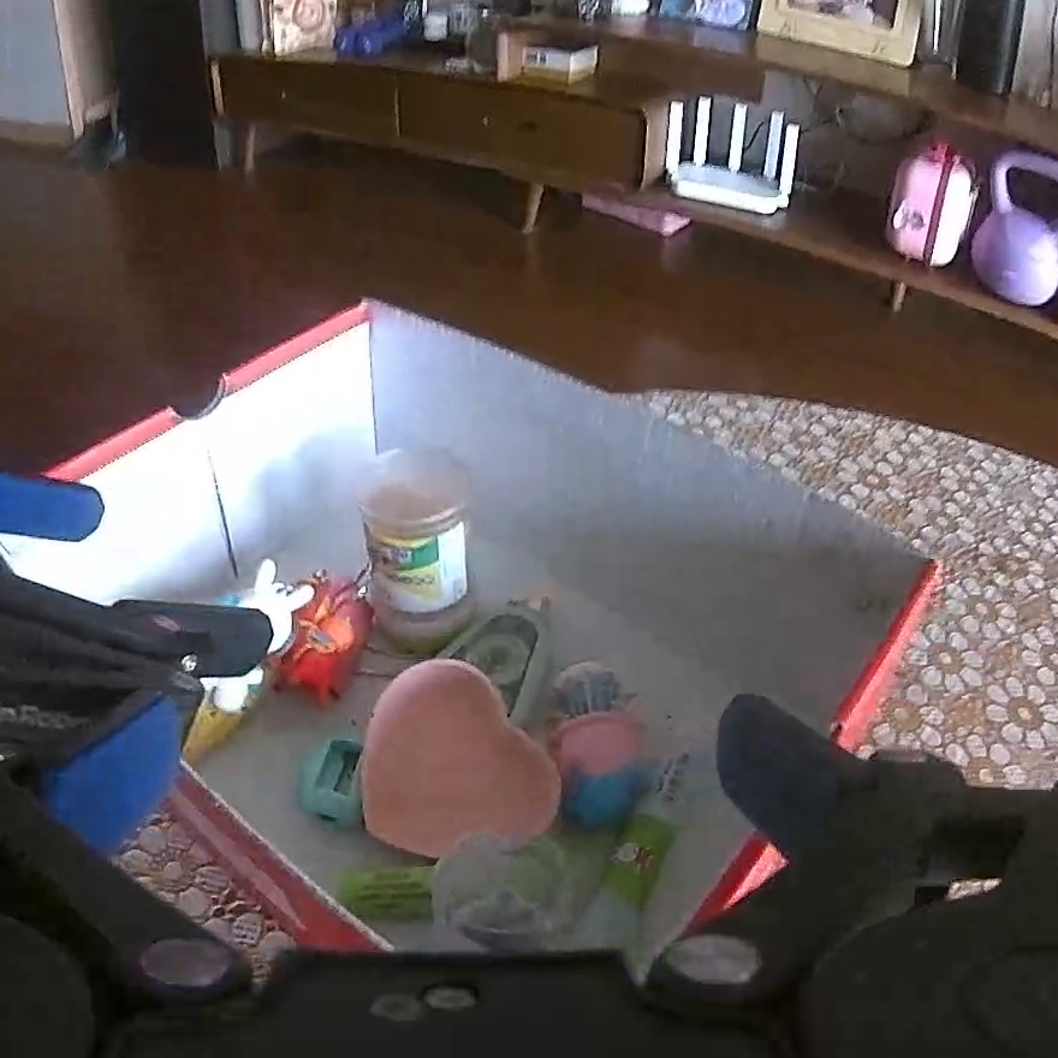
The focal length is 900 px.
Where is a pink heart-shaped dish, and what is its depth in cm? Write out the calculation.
Position in the image: (447, 773)
Opposite edges: (362, 773), (533, 739)
Apparent span = sqrt((533 - 362)^2 + (773 - 739)^2) = 174 px
Real span: about 6.3 cm
Depth = focal length * real span / apparent span = 900 * 6.3 / 174 = 32.6 cm
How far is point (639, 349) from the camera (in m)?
1.572
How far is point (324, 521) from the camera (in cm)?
45.8
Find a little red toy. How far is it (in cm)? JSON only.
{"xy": [334, 626], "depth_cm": 35.5}
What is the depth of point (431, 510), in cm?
34.2
